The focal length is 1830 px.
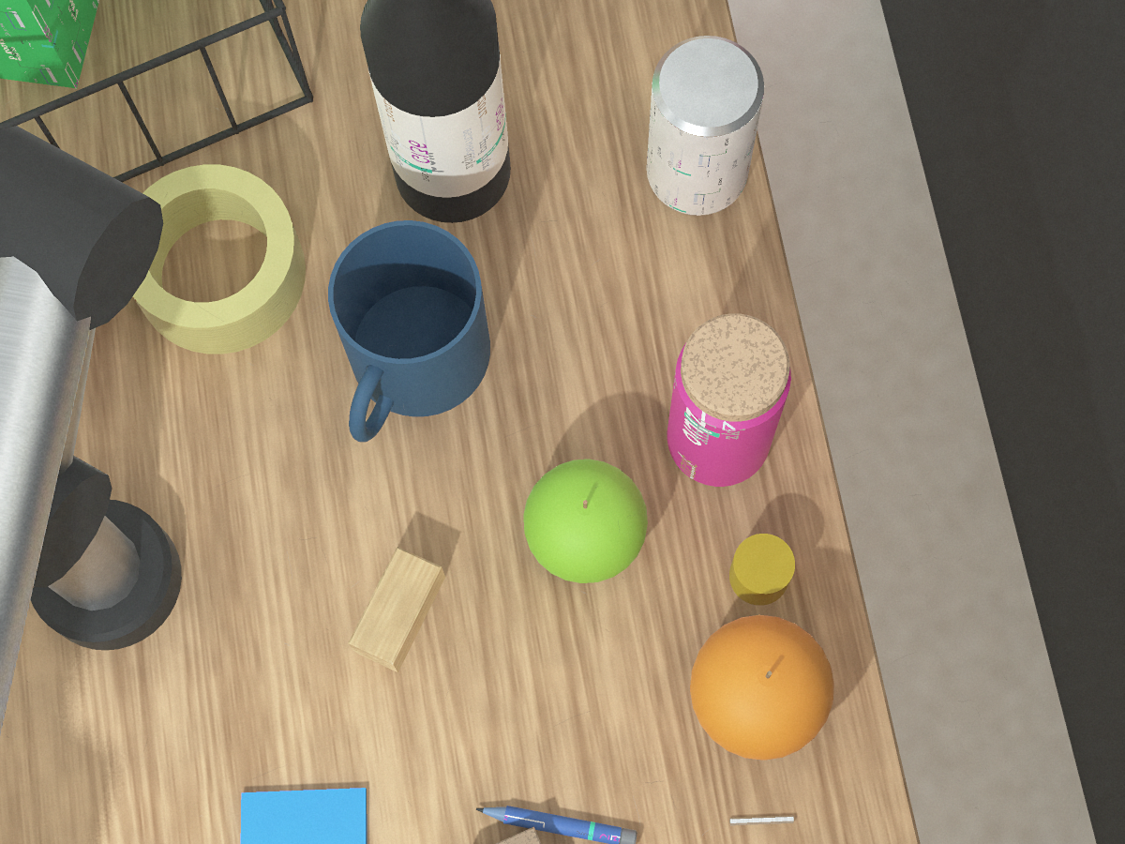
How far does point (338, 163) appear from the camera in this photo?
119.4cm

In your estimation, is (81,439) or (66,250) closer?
(66,250)

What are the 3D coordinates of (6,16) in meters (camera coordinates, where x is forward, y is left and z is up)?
(1.128, 0.343, 0.250)

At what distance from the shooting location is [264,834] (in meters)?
1.061

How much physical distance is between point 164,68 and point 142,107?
31 millimetres

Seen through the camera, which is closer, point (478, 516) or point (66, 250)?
point (66, 250)

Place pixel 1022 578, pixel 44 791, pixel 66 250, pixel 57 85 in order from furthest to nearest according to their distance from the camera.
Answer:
pixel 1022 578 → pixel 57 85 → pixel 44 791 → pixel 66 250

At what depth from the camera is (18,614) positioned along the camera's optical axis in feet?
2.602

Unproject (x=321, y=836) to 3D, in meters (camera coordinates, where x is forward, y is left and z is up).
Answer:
(1.060, 0.140, -0.241)

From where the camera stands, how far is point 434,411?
113.5 centimetres

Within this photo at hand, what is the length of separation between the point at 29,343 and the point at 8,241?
0.045 m

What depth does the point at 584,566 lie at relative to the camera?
1.058 m

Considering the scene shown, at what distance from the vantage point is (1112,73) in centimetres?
131.9

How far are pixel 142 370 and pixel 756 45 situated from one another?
985 mm

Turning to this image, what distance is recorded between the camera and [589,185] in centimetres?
118.6

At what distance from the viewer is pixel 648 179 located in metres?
1.181

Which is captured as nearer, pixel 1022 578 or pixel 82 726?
pixel 82 726

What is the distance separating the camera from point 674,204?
45.99 inches

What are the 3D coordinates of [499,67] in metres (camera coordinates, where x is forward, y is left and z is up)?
(1.047, 0.036, 0.203)

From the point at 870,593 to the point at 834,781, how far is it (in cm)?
70.4

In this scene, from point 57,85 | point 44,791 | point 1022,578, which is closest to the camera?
point 44,791

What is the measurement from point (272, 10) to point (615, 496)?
356 millimetres

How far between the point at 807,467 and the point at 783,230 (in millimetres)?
783
